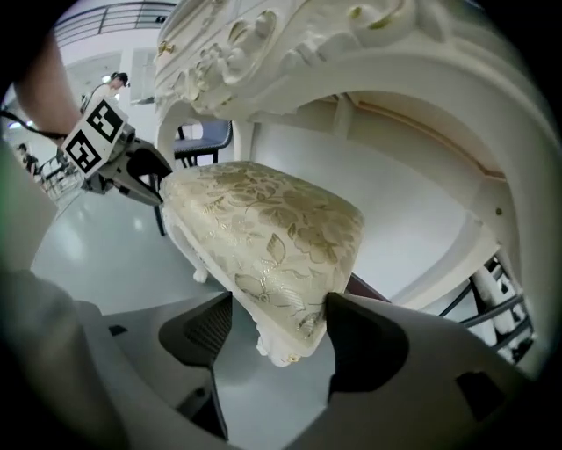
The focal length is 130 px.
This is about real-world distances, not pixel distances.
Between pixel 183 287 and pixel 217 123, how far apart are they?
768 mm

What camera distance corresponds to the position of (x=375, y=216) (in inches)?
15.30

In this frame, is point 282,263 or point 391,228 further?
point 391,228

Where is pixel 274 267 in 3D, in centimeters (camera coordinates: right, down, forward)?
(-0.4, 2.8, 8.8)

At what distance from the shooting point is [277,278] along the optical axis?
0.083m

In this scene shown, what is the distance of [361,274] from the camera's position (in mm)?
497

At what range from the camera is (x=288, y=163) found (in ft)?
1.719

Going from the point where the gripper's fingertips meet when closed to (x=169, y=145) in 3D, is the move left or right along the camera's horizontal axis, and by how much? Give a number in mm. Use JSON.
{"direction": "left", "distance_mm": 356}

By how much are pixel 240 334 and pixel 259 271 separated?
1.162ft

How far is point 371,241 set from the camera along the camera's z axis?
0.425 meters

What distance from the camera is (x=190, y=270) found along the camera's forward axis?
42.7 cm

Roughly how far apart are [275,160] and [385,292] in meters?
0.745

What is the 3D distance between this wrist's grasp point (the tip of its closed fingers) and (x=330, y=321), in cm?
5.3

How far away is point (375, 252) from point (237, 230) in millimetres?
515

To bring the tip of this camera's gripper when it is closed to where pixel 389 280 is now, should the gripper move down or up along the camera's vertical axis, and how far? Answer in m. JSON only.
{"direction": "down", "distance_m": 0.157}

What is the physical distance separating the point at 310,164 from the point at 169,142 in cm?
50.4

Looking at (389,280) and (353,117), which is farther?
(389,280)

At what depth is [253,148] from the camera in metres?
0.610

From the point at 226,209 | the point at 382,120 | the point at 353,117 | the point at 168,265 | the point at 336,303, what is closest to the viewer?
the point at 336,303

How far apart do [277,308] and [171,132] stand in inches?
21.48

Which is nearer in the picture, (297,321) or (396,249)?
(297,321)

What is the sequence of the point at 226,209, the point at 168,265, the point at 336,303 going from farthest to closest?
the point at 168,265 → the point at 226,209 → the point at 336,303

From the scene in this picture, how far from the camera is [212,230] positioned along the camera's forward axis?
102mm

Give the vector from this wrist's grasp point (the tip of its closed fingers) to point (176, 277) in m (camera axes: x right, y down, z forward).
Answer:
(-0.376, 0.132, 0.291)

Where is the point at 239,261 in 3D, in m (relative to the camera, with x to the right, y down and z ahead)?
(-0.030, 0.025, 0.093)

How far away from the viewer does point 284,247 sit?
0.098 metres

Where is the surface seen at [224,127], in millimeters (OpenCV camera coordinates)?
(-268, -479, 523)
